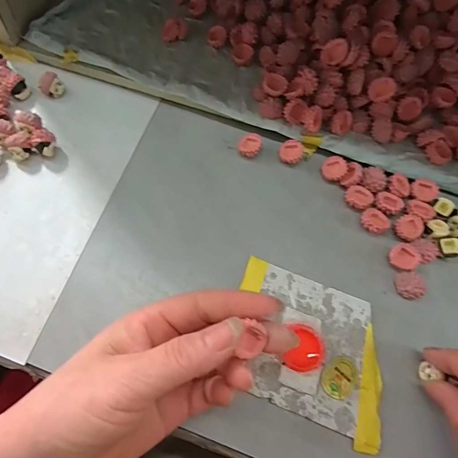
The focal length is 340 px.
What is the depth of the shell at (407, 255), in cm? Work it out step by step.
Endpoints: (387, 256), (421, 256)
Physical span ≈ 2.5 cm
Span in the image = 421 − 387 = 34 px
Distance = focal length × physical span / span in the image = 340 × 2.5 / 34 = 25.0 cm
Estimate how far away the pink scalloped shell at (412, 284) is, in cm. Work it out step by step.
Endpoints: (394, 285), (426, 285)
Physical span ≈ 2.3 cm
Span in the image = 426 − 394 = 32 px
Distance = focal length × physical span / span in the image = 340 × 2.3 / 32 = 24.4 cm
